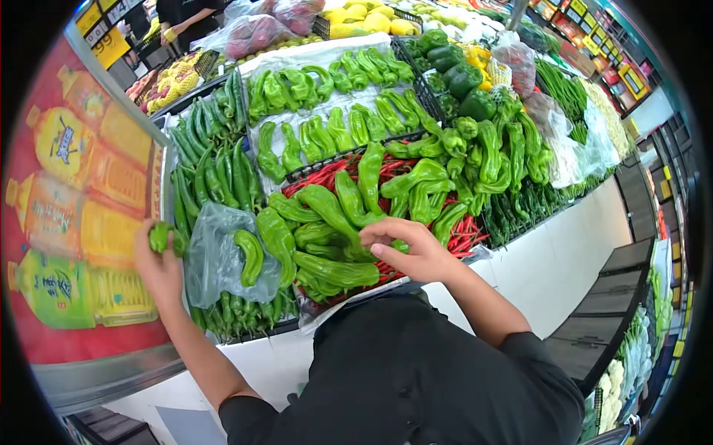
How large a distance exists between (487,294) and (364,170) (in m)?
0.32

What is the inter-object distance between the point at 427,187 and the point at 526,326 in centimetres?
34.0

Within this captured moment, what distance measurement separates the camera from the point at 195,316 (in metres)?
0.41

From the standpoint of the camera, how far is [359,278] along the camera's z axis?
47.2 cm

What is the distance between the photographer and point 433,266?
292mm

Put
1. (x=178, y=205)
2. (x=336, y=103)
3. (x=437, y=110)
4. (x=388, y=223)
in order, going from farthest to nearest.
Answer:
(x=336, y=103), (x=437, y=110), (x=178, y=205), (x=388, y=223)

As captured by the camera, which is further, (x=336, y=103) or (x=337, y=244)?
(x=336, y=103)

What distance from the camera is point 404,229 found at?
0.965 ft

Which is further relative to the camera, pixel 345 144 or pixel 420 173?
pixel 345 144

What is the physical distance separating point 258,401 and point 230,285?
0.25m

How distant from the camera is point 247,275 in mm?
420

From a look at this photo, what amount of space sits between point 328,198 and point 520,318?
0.43 m

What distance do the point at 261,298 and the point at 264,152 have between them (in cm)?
36.8

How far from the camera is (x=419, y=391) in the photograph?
171 mm

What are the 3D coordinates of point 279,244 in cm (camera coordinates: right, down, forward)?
(-14.6, 3.1, 43.3)

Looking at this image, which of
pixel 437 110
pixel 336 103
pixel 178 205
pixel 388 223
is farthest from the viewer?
pixel 336 103

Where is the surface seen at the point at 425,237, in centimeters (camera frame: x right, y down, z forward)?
(9.4, 1.1, 28.9)

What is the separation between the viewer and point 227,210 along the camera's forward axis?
16.23 inches

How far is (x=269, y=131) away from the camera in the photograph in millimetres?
558

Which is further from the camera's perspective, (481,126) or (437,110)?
(437,110)

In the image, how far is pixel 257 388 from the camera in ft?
4.05

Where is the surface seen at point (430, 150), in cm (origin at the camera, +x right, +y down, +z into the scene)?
(16.1, -16.6, 44.3)

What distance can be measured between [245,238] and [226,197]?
103mm
